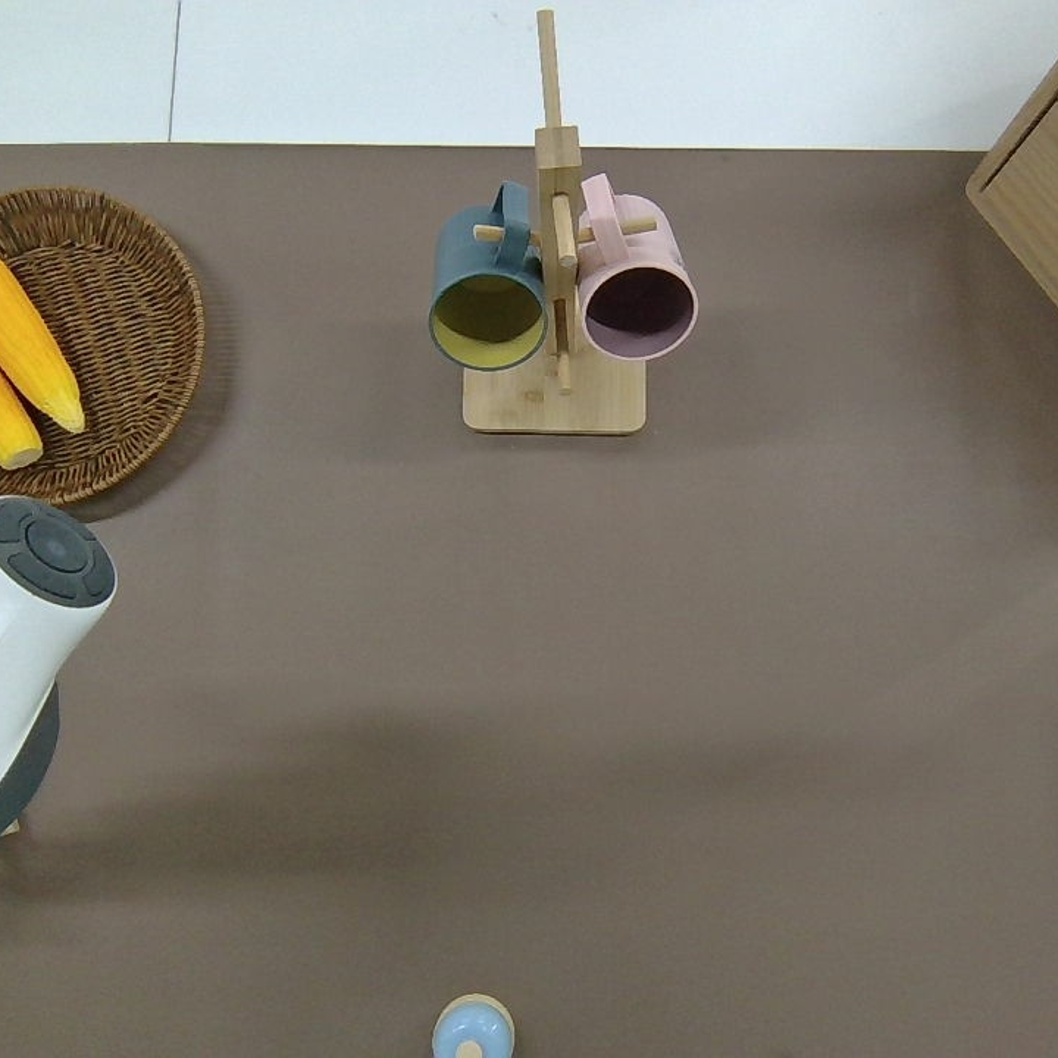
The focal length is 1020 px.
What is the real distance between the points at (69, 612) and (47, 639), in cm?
1.6
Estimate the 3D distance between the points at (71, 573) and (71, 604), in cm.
1.6
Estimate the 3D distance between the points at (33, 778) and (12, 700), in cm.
4.1
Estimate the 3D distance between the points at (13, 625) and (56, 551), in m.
0.043
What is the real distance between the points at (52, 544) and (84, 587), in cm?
2.6
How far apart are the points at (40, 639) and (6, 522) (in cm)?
5.8
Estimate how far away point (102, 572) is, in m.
0.509
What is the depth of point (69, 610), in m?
0.482
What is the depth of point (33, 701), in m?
0.478
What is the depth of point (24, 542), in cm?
47.9
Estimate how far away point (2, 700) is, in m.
0.459
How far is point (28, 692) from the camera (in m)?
0.472
